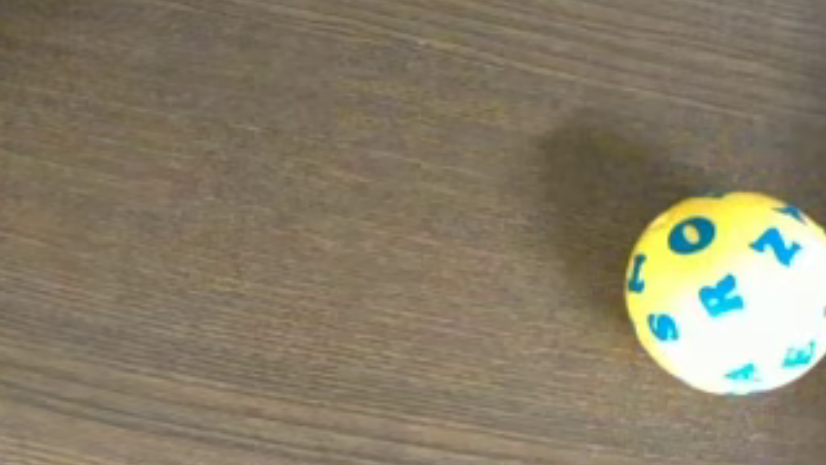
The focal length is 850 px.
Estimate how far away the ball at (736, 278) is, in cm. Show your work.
Real size ≈ 6.2 cm
Edges: (736, 193), (736, 393)
Apparent size = 393 − 193 = 200 px
Depth = focal length × real size ÷ apparent size = 850 × 6.2 ÷ 200 = 26.4 cm
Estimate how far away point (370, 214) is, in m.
0.322
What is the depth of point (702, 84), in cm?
33.0
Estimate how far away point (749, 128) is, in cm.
32.6
